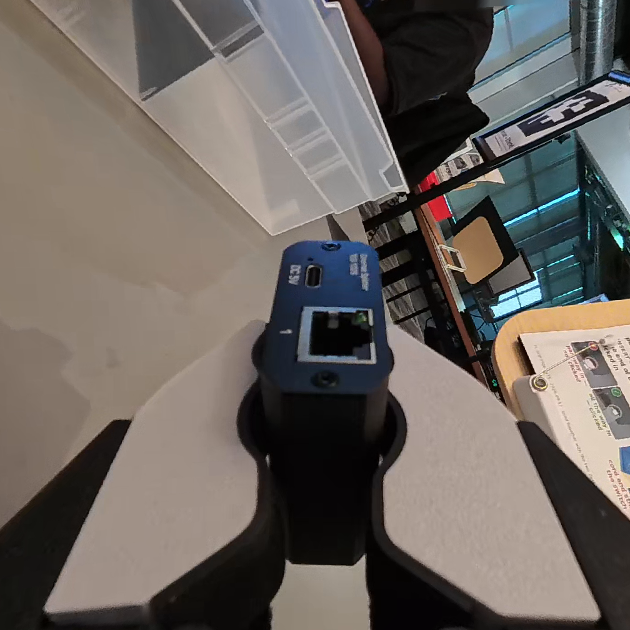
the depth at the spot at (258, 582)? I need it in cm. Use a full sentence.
From the viewpoint of this photo, the spot at (258, 582) is 6.7 cm away.

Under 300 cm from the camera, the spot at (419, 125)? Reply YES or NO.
YES

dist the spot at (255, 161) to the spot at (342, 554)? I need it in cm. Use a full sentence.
The vector from the spot at (255, 161) to the spot at (342, 554) has a length of 26.2 cm.

